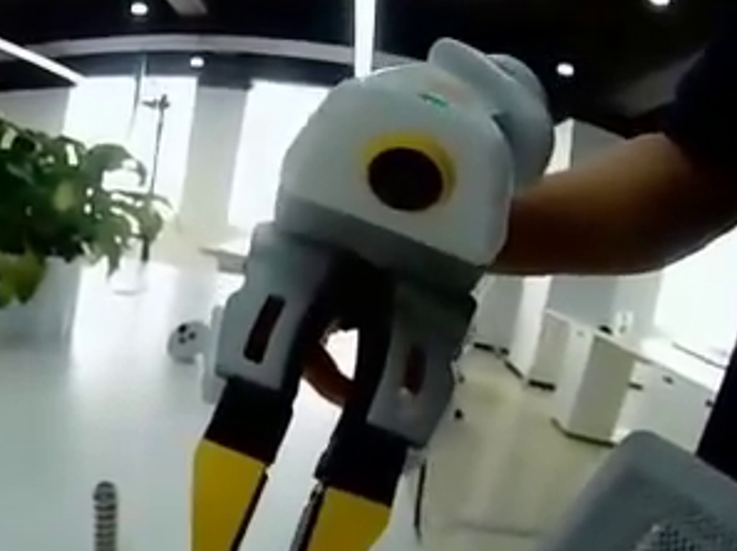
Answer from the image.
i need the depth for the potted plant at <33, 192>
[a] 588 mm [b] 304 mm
[a]
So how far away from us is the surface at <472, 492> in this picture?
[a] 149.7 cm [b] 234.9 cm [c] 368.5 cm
[b]
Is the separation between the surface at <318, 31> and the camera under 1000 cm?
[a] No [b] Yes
[b]
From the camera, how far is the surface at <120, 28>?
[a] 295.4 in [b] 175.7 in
[b]
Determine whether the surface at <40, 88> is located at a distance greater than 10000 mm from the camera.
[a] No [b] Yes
[a]
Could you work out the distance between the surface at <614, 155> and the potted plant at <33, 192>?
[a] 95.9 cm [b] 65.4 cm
[b]
